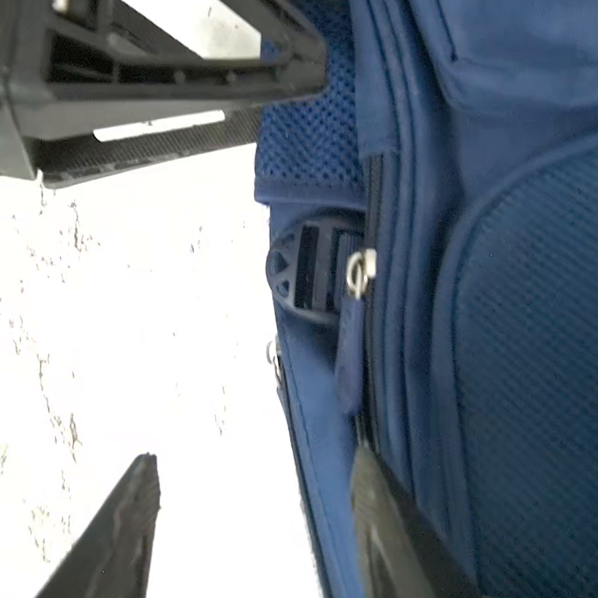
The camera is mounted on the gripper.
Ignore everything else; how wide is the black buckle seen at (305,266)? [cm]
~2.6 centimetres
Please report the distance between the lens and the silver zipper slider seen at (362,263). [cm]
~13.0 centimetres
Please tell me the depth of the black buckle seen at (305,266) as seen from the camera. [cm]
~14.1 centimetres
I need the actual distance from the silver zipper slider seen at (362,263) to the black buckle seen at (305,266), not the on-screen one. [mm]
~19 millimetres
